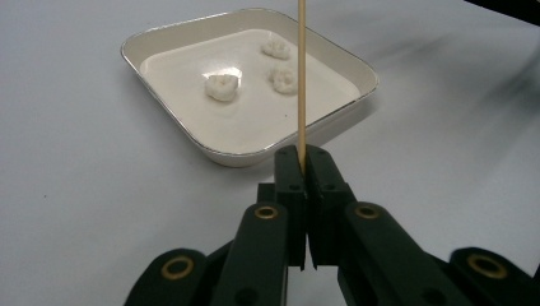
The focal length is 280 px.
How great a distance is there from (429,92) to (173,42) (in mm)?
219

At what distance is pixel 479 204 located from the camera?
15.9 cm

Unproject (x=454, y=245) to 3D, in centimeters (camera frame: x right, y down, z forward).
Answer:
(9.4, 4.7, 14.1)

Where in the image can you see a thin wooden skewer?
(302, 77)

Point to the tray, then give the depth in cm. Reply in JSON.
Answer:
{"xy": [366, 79], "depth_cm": 21.4}

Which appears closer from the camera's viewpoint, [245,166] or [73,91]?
[245,166]

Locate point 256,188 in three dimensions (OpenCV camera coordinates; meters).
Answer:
(-0.007, 0.019, 0.151)

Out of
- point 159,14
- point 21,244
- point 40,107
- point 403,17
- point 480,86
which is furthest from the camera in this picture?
point 403,17

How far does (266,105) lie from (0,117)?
16.3cm

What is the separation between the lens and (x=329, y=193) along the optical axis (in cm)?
7.0

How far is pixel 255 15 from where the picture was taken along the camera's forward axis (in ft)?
0.865

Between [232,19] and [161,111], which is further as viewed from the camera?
[232,19]

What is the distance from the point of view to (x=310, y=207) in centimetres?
7.8

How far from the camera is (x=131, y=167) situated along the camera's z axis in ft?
0.498

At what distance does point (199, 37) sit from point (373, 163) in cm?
17.9

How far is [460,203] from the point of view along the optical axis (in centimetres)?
15.9

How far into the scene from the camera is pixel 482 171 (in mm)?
178

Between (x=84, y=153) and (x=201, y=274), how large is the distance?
0.138 metres

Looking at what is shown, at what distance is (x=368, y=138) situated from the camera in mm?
187
